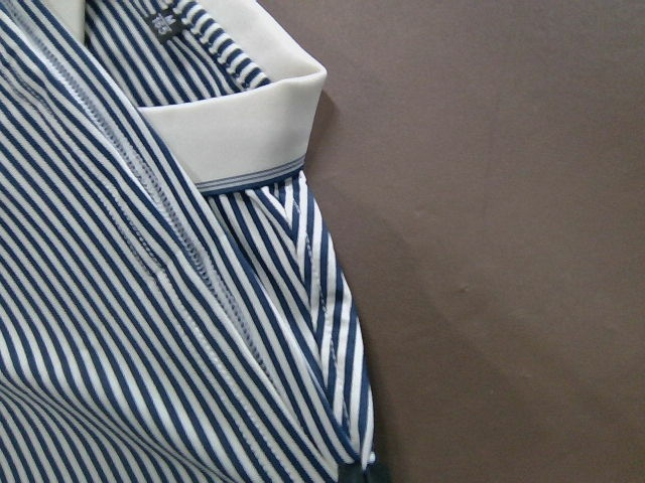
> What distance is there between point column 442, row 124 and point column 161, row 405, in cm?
16.2 cm
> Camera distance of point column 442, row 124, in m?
0.195 m
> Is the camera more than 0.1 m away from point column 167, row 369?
yep
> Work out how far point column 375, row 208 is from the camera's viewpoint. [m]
0.196 m
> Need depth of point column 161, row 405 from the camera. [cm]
18.5 cm
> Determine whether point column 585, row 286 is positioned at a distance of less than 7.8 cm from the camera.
nope
